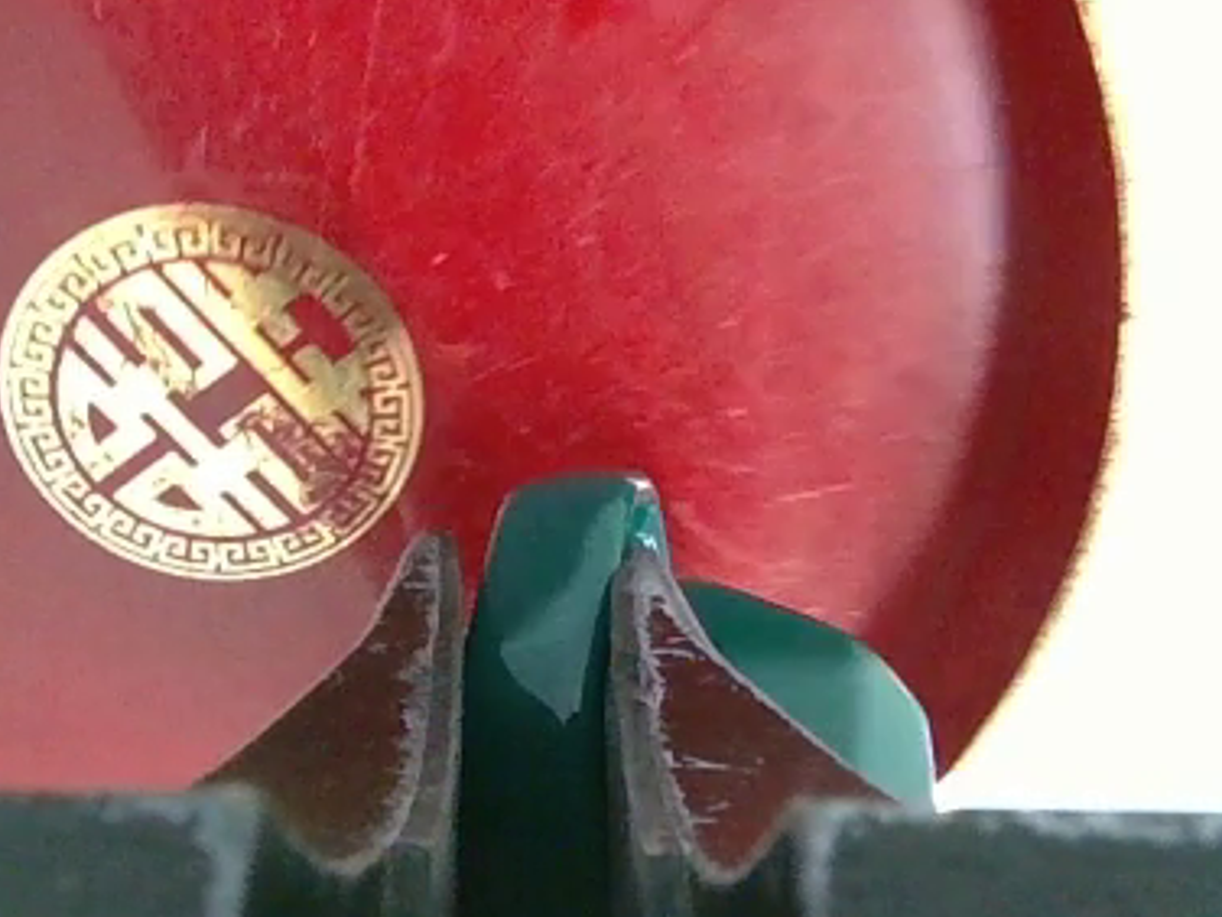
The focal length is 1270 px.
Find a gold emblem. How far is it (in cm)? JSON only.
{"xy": [212, 404], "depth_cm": 21.8}
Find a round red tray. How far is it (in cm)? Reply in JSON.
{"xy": [537, 34], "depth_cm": 19.4}
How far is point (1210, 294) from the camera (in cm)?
22.9
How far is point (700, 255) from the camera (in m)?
0.21
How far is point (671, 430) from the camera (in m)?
0.23
